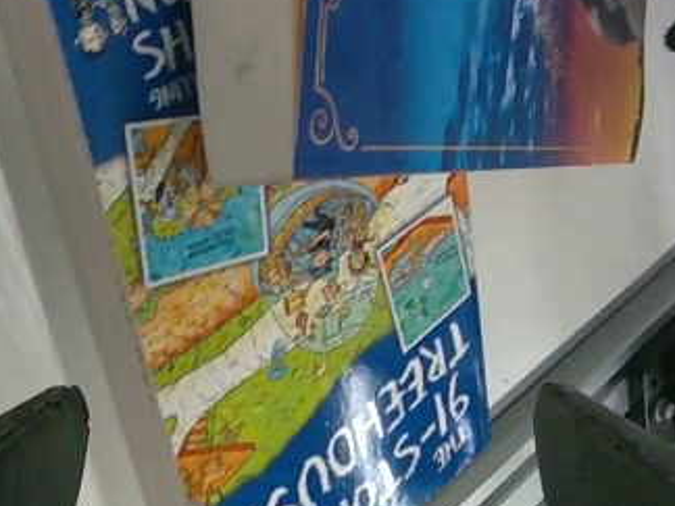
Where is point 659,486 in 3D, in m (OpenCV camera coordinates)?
(0.038, 0.028, 0.096)

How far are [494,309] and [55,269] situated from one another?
19.2 cm

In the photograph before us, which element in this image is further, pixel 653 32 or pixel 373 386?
pixel 653 32

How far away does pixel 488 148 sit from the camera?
23.0cm

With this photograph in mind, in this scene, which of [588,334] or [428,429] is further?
[588,334]

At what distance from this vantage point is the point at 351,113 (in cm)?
17.6

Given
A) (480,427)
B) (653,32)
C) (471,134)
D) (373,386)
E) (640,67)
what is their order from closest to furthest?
(471,134) < (373,386) < (480,427) < (640,67) < (653,32)

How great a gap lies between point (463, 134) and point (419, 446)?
0.369 feet

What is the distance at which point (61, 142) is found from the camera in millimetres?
180

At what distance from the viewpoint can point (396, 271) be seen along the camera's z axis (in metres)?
0.253

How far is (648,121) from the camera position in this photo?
0.399 meters

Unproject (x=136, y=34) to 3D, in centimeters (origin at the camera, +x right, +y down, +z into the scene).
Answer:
(-4.4, -4.7, 17.7)

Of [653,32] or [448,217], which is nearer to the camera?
[448,217]

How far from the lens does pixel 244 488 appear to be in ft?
0.719

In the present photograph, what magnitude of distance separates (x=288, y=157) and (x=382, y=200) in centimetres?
8.1

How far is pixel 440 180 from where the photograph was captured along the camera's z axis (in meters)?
0.262

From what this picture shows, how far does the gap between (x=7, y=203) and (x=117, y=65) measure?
0.043m

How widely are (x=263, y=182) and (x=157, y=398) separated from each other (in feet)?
0.207

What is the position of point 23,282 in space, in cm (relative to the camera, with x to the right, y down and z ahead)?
(-7.5, 0.7, 19.2)

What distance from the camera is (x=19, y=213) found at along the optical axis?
0.189 metres

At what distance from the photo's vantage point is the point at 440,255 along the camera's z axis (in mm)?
267

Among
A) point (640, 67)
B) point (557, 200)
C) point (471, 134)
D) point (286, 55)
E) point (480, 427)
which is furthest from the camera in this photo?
point (557, 200)

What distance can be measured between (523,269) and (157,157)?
0.201 metres
